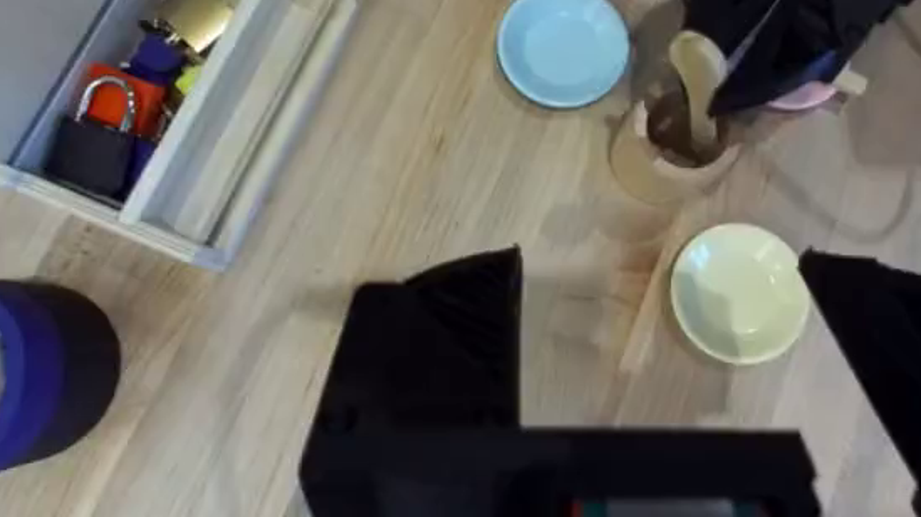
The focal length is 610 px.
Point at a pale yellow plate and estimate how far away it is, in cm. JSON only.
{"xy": [740, 296], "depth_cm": 35.2}
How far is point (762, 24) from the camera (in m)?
0.279
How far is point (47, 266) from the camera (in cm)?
33.8
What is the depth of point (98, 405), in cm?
31.5
